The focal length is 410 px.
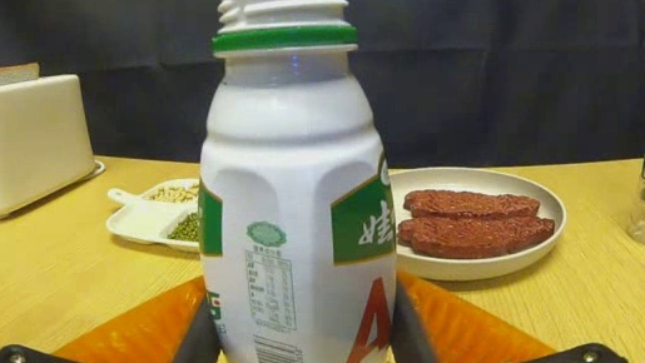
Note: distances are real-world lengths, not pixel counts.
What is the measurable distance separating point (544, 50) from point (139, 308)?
0.775 metres

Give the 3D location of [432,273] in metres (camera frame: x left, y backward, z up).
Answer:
(-0.079, -0.283, -0.078)

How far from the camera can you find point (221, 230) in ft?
0.346

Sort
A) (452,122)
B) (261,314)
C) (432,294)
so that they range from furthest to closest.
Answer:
(452,122) → (432,294) → (261,314)

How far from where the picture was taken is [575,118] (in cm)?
68.4

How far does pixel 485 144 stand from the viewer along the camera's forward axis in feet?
2.384

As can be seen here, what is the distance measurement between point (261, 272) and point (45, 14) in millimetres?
1014

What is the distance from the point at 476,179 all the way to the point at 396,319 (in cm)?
30.9

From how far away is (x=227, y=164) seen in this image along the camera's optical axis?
0.099 m

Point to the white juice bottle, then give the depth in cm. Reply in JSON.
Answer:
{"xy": [297, 215], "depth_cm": 9.7}

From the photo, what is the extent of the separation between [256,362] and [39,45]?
101.8 cm

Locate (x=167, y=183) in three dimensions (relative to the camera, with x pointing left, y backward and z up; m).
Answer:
(0.195, -0.493, -0.007)

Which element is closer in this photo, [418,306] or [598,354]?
[598,354]

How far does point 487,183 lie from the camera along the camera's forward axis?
39.7cm

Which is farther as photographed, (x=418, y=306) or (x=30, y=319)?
(x=30, y=319)

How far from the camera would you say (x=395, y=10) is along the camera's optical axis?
0.661 metres

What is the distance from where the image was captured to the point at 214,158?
10.2 centimetres

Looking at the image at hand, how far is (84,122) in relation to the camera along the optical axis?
0.558 meters
